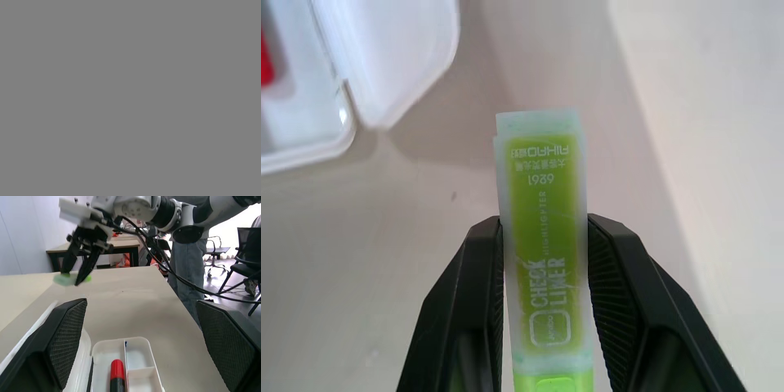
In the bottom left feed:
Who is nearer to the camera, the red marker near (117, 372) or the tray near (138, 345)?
the red marker
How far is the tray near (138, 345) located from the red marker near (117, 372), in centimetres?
6.1 cm
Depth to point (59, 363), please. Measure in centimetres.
6.4 cm
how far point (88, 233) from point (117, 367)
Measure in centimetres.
21.6 cm
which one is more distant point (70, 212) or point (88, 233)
point (88, 233)
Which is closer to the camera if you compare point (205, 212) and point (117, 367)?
point (117, 367)
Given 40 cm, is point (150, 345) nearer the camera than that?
yes
